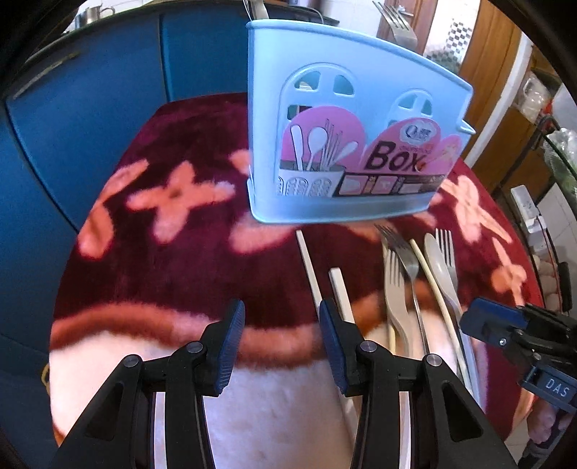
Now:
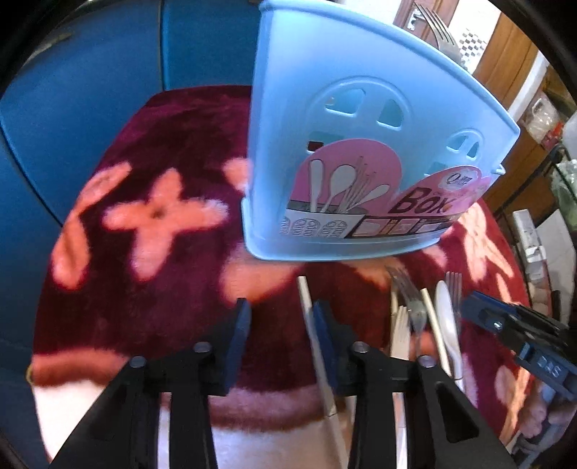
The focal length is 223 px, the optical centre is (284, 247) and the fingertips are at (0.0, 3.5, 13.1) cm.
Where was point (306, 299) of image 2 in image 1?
[304, 249]
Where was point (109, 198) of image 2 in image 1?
[130, 188]
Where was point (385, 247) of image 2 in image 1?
[373, 209]
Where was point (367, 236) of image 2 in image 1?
[353, 195]
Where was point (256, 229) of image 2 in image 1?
[258, 194]
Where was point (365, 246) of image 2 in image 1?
[353, 207]
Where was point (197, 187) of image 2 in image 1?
[208, 173]
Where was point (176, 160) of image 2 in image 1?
[189, 154]
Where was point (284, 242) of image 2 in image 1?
[282, 203]
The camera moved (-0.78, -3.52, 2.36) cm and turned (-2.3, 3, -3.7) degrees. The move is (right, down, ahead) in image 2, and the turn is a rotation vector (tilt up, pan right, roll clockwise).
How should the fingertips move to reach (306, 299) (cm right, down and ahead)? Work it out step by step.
Match in image 1: (304, 249)
Lens distortion: small
With the camera's turn undone = (304, 249) rotated by (2.3, -3, 3.7) degrees = (292, 241)
Parallax in y = 241 - 299 = -58 px
Pixels from centre = 241 - 247 = -6 px
Depth = (focal length × move down - pixels from centre × move ahead) / parallax = (223 × (-3.52) - (-6) × 2.36) / (-58) = (-784.96 - (-14.16)) / (-58) = -770.8 / (-58) = 13.3 cm
Right of the camera = (x - centre x) × depth / focal length = (306 - 284) × 13.3 / 223 = 1.3 cm
Down from the camera = (y - centre y) × depth / focal length = (299 - 247) × 13.3 / 223 = 3.1 cm
From the fingertips = (right, down, depth) - fingertips = (1.3, 3.1, 13.3) - (0.0, 3.5, 13.1) = (1.3, -0.4, 0.2) cm
If I closed now, would that point be between the fingertips? yes
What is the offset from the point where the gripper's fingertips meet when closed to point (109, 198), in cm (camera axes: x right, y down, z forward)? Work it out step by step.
Match in image 1: (130, 188)
Lens distortion: too large to triangulate
Estimated depth ≈ 14.7 cm
Right of the camera ≈ -15.3 cm
Down from the camera ≈ -4.2 cm
From the fingertips = (right, down, depth) - fingertips = (-15.3, -4.2, 14.7) - (0.0, 3.5, 13.1) = (-15.3, -7.7, 1.6) cm
If I closed now, would that point be between the fingertips? no
